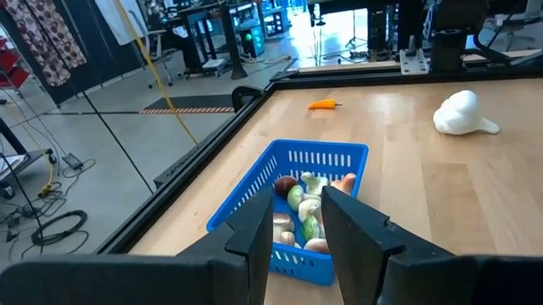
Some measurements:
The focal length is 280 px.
Is the gripper's right side, from the camera's view, the side facing the white garlic bulb?
Options: yes | no
yes
If the gripper shifted slightly right, as seen from its camera, would its distance to the white garlic bulb become larger or smaller?
Options: larger | smaller
smaller
